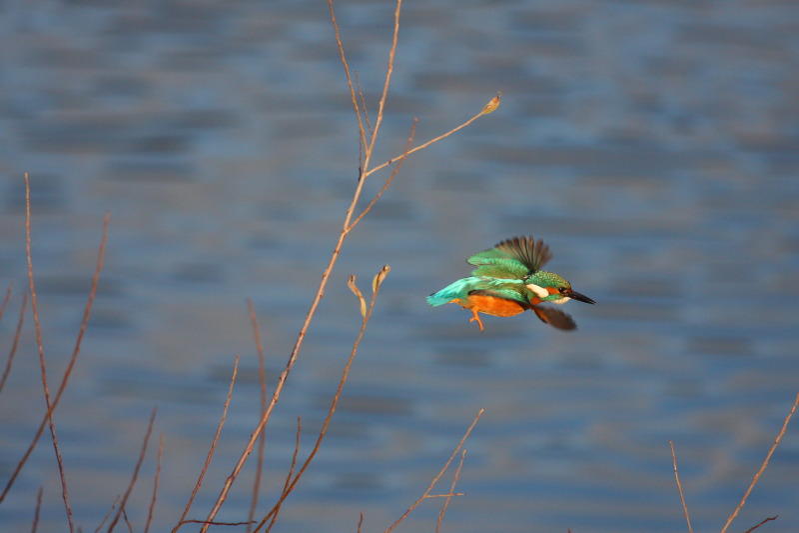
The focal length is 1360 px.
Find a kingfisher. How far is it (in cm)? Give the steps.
Position in the image: (511, 284)
Opposite edges: (427, 296), (595, 302)
Apparent size = √((595 − 427)² + (302 − 296)²) = 168 px
Real size ≈ 16.0 cm
Distance = focal length × real size ÷ apparent size = 1360 × 16.0 ÷ 168 = 129.5 cm
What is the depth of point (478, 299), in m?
1.234
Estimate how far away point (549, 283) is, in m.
1.306
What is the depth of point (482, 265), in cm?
136.2
